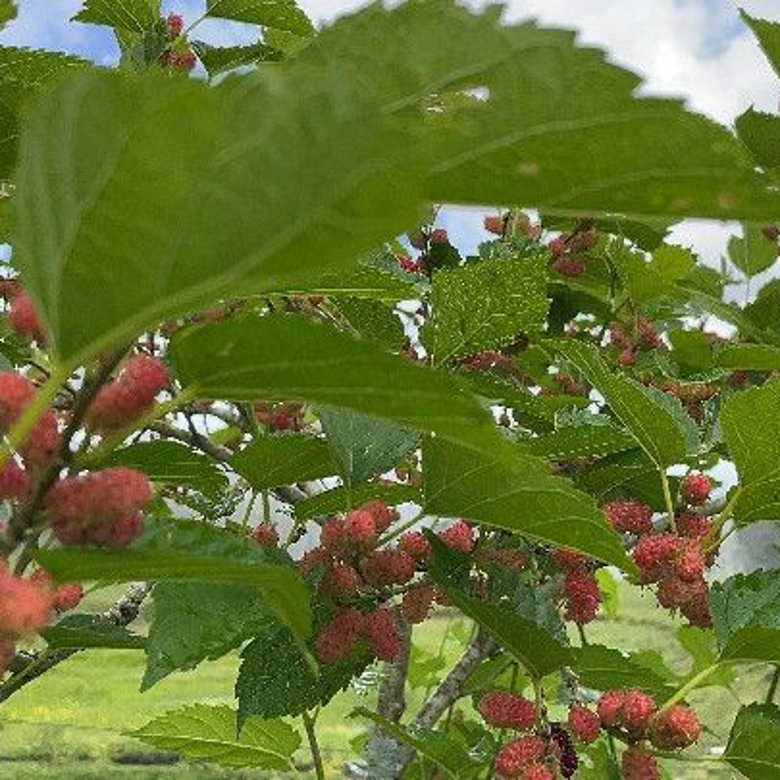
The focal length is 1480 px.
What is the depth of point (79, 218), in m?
0.220
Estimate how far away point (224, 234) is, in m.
0.216
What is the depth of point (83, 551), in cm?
26.3
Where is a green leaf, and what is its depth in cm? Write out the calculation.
Position in the image: (191, 191)
Edges: (14, 230), (415, 149)
Apparent size = √((415 − 14)² + (230 − 149)²) = 409 px
Real size ≈ 5.9 cm
Distance from the camera = focal length × real size ÷ apparent size = 1480 × 5.9 ÷ 409 = 21.3 cm
